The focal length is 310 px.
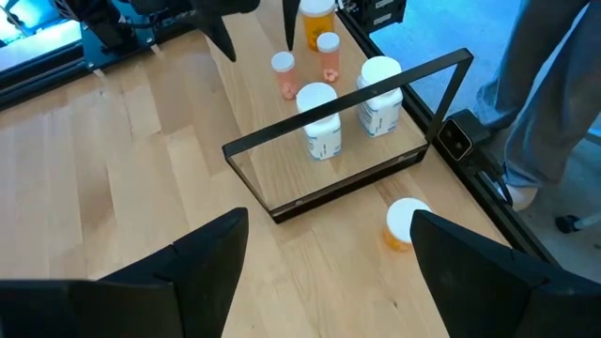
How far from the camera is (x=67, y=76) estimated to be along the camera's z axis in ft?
1.76

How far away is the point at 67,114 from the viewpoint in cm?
51.0

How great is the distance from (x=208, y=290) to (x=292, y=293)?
28.8 cm

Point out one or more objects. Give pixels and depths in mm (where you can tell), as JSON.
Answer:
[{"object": "shelf", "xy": [352, 131], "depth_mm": 368}, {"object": "orange bottle", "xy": [404, 223]}]

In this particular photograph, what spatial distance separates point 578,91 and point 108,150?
1086mm

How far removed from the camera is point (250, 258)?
0.36 meters

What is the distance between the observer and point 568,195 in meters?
1.12

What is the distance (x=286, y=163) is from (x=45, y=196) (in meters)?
0.37

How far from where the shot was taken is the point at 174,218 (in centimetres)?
40.2

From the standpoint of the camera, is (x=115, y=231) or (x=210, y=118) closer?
(x=115, y=231)

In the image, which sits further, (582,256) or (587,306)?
(582,256)

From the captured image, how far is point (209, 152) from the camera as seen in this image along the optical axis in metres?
0.44

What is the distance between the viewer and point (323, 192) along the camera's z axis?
1.151ft

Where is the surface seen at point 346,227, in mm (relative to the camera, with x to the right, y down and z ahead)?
(52, 67, 366)

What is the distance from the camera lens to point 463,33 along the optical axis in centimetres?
153.9

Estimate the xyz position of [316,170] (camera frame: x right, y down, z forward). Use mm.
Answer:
(16, -2, 354)

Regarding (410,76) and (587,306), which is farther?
(410,76)

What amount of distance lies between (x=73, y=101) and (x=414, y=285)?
605mm
